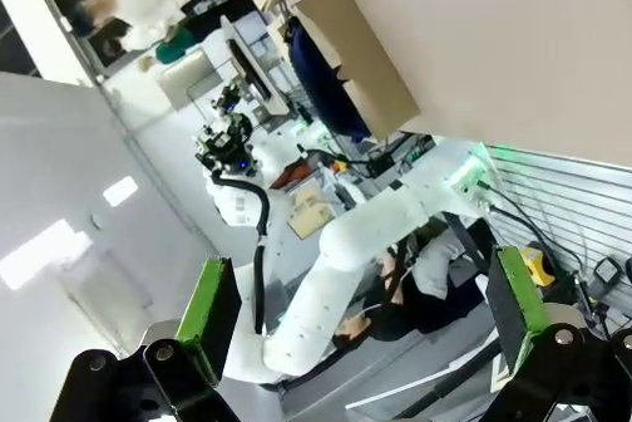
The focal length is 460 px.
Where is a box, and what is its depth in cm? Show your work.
Position in the image: (368, 58)
Endpoints: (340, 71), (381, 44)
Apparent size = sqrt((381 - 340)**2 + (71 - 44)**2) = 49 px
Actual size ~ 7.4 cm
Depth = focal length * actual size / apparent size = 460 * 7.4 / 49 = 69.5 cm
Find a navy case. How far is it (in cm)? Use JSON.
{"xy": [316, 84], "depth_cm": 68.6}
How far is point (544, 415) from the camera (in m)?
0.08
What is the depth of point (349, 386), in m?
3.39
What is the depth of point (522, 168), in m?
0.82
